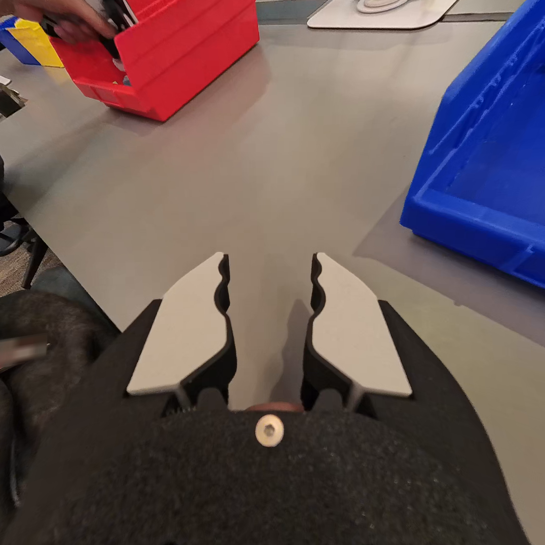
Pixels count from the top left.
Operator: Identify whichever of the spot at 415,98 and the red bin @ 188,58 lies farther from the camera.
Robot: red bin @ 188,58
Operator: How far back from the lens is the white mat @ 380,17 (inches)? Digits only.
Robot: 14.7
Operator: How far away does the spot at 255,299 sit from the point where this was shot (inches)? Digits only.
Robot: 7.4
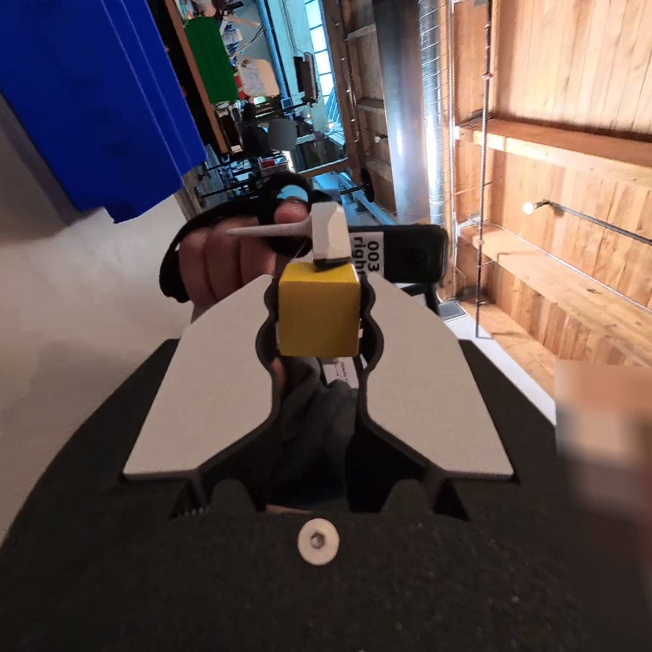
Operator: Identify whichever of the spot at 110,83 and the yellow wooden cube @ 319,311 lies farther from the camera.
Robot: spot at 110,83
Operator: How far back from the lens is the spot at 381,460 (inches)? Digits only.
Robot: 2.9
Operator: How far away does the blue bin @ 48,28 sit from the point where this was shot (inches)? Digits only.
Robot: 9.0
